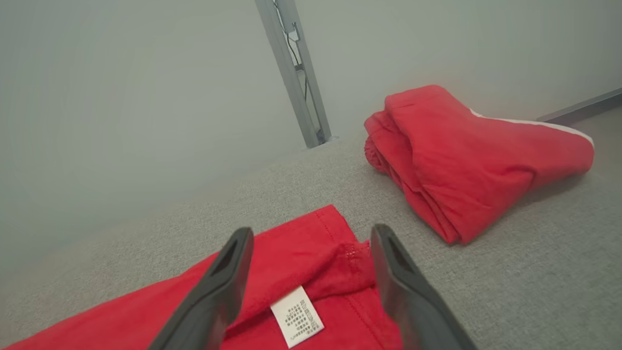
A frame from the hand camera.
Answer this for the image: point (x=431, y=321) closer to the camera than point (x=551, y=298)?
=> yep
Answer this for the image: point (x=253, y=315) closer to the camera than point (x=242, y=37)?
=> yep
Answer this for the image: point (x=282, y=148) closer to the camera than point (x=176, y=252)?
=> nope
